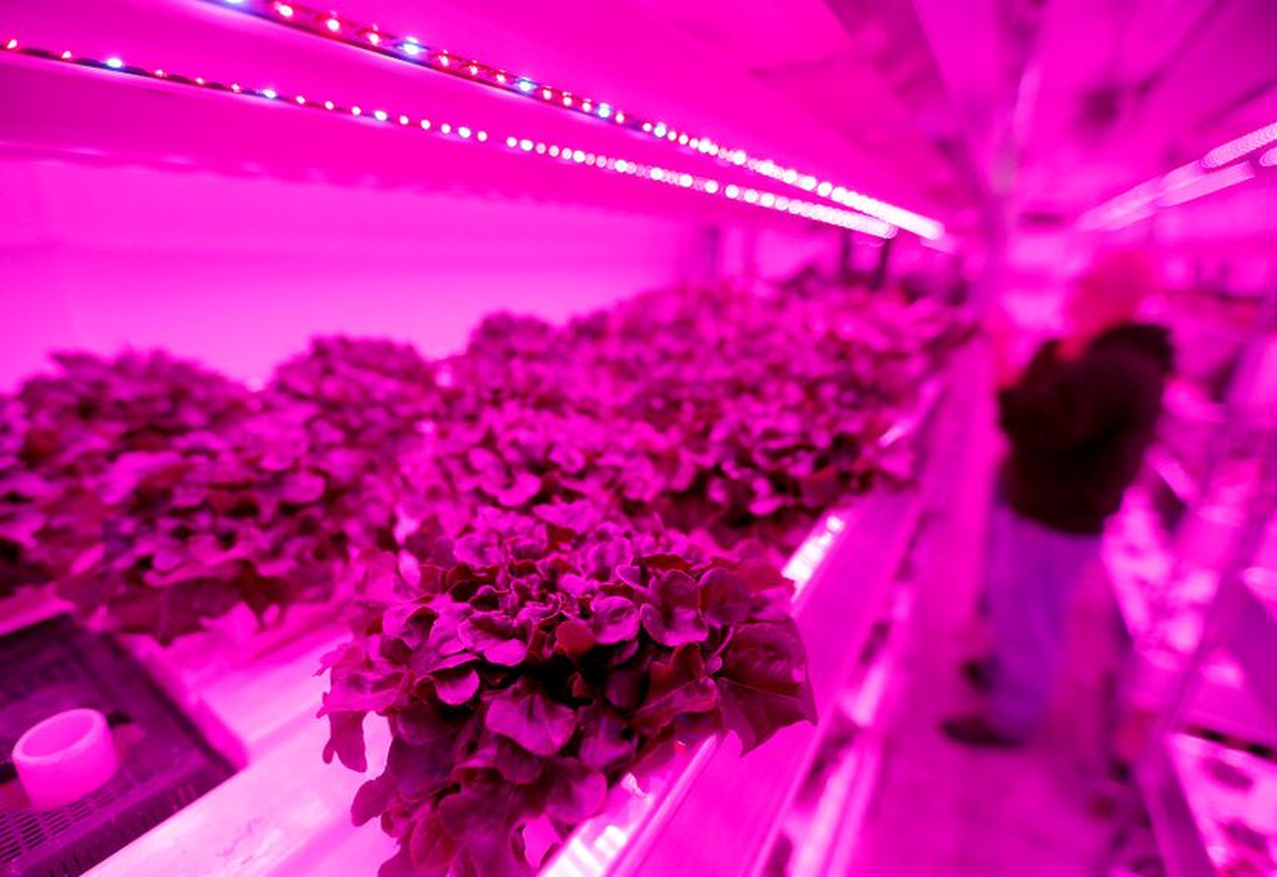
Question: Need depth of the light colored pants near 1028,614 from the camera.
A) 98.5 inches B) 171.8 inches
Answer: A

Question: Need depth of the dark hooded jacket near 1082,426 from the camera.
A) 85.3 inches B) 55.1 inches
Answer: A

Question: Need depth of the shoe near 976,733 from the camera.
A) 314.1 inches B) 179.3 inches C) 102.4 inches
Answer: C

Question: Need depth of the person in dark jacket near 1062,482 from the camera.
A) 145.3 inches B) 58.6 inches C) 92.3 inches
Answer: C

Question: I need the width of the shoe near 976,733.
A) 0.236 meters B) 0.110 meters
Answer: B

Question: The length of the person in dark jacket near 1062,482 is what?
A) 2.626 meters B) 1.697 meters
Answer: B

